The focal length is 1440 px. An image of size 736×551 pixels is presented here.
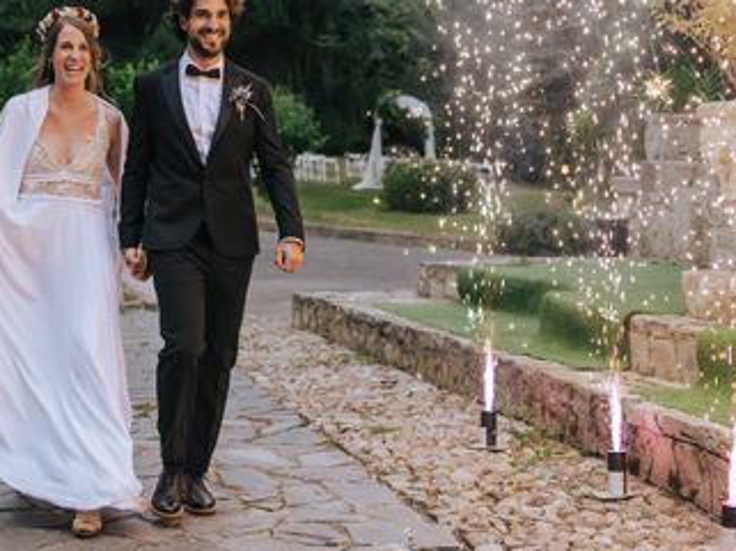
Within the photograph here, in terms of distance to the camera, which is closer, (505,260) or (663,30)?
(505,260)

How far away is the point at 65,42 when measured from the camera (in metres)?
5.65

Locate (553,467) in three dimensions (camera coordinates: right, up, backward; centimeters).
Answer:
(86, -88, -668)

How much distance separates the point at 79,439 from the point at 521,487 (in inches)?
78.5

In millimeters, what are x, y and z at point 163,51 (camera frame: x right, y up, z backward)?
(-4522, 4953, -31649)

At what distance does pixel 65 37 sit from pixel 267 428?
8.51 feet

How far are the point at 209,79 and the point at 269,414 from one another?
2.82m

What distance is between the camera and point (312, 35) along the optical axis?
33033 millimetres

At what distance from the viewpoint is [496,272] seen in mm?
10755

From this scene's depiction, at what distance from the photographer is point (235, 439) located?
7124 mm

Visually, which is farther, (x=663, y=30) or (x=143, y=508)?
(x=663, y=30)

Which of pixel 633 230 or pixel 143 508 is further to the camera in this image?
pixel 633 230

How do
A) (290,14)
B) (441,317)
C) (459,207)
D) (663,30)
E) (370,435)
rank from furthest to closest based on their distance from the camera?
(290,14), (459,207), (663,30), (441,317), (370,435)

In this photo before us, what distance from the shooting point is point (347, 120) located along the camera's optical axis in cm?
3450

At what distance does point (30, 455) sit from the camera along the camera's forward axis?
5437 mm

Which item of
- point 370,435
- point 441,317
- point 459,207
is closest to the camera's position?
point 370,435

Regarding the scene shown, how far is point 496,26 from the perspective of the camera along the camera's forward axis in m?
31.0

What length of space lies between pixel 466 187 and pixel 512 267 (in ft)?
54.1

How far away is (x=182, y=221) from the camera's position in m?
5.39

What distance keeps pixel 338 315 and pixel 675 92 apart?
26.1 feet

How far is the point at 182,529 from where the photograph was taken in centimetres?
536

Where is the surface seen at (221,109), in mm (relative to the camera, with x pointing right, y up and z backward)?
(-558, 632, -5437)

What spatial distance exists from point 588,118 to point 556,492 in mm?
18099
